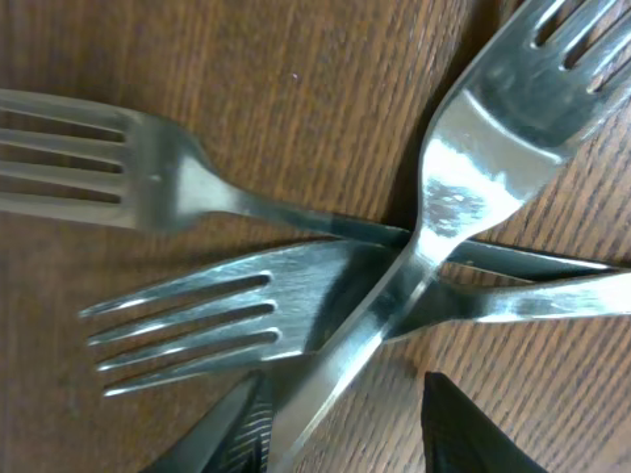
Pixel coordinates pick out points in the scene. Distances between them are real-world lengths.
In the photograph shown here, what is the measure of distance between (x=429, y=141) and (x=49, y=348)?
0.103 metres

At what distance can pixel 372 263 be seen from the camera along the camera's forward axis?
91 millimetres

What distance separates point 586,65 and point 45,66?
0.341 ft

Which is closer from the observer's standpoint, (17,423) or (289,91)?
(289,91)

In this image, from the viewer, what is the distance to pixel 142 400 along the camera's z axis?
110mm

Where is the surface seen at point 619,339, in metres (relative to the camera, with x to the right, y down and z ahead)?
(0.069, 0.023, 0.092)

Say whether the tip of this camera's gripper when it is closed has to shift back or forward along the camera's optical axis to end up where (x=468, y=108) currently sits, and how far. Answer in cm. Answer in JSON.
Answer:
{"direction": "back", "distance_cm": 1.7}

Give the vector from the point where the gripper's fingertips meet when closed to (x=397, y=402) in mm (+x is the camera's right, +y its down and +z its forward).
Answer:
(14, 6, 8)

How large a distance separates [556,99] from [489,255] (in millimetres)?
33

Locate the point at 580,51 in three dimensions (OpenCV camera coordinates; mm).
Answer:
(48, -34, 74)

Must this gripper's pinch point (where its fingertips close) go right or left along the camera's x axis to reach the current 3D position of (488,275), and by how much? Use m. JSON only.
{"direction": "right", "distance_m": 0.032}

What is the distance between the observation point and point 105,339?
0.347 ft

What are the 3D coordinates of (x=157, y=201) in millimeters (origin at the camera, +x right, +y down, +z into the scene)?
(-34, -7, 93)

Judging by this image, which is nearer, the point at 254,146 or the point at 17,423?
the point at 254,146

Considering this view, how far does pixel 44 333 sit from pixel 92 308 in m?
0.015

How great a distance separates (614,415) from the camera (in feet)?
0.320

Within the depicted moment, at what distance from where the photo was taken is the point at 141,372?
0.108 metres

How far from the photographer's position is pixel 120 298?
10.2 centimetres

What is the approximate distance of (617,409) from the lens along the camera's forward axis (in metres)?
0.097

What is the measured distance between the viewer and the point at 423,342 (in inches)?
3.82

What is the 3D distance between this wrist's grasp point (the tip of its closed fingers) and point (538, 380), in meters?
0.047

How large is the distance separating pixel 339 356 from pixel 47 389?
0.251 ft

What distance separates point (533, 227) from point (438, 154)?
0.026m

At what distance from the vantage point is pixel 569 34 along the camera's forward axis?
73mm
